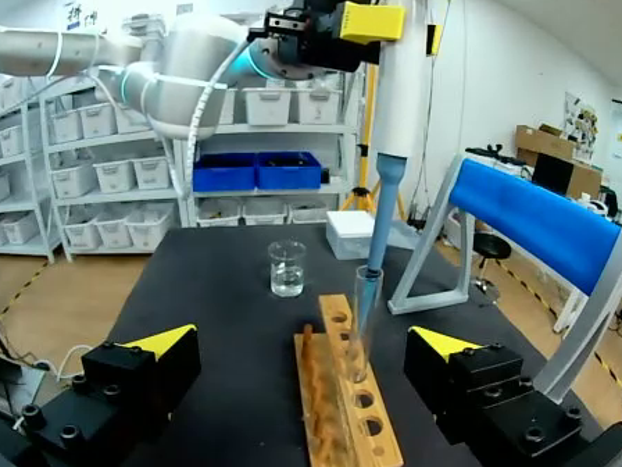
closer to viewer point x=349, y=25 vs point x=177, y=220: Point x=349, y=25
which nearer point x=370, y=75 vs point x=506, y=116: Point x=370, y=75
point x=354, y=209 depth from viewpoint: 6.6 feet
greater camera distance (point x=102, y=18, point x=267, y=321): Point x=102, y=18
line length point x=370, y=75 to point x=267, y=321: 5.5 feet
